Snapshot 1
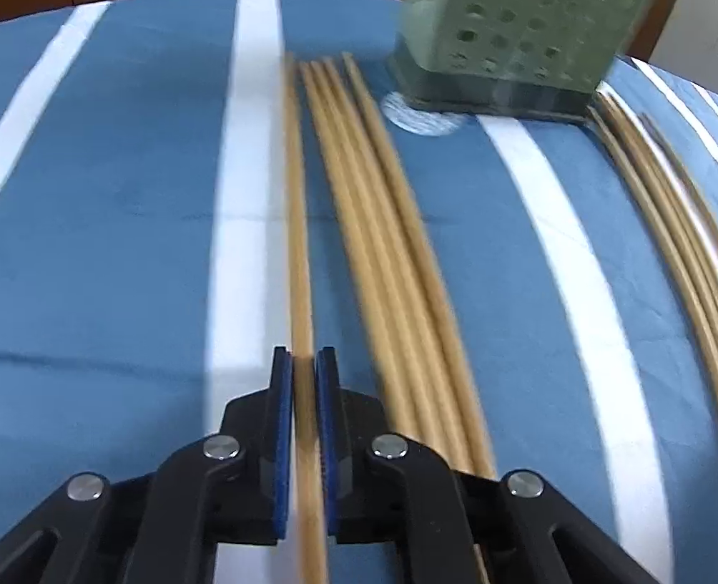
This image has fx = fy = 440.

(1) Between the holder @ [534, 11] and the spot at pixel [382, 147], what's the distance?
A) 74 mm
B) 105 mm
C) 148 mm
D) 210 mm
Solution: B)
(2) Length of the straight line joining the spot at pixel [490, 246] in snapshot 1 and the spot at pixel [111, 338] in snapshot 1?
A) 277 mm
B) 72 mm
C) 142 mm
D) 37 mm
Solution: C)
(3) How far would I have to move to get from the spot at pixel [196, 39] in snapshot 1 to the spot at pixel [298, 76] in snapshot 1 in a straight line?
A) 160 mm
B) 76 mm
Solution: B)
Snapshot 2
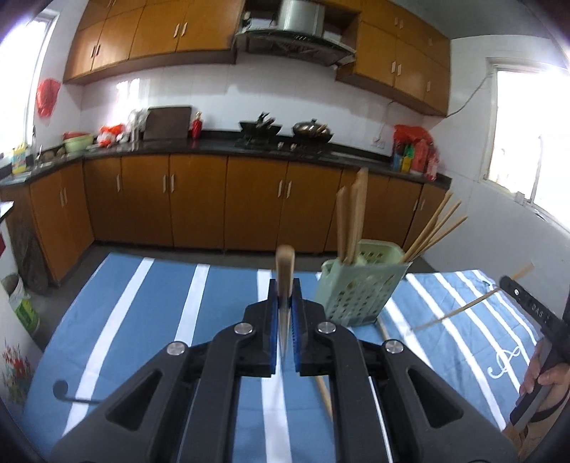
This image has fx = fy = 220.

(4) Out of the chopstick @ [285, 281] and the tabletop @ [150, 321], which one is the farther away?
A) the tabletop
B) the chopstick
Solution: A)
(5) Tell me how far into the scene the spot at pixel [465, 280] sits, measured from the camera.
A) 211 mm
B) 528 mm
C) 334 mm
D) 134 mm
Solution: B)
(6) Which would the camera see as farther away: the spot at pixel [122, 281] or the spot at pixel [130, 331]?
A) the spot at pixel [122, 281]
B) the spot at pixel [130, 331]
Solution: A)
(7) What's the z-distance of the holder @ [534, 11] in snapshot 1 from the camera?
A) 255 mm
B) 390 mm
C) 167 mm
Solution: C)
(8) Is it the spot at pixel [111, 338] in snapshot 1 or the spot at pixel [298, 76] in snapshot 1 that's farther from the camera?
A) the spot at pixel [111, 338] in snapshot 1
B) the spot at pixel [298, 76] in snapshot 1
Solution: B)
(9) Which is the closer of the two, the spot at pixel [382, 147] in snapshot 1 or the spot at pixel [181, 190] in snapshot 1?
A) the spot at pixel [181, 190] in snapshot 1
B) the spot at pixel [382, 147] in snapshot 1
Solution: A)
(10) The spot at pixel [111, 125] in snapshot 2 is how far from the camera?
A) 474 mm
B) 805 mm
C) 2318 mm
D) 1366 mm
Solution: D)
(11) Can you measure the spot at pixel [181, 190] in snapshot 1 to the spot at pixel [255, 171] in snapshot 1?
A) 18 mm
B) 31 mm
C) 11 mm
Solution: B)
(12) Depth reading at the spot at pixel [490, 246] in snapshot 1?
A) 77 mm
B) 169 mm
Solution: B)
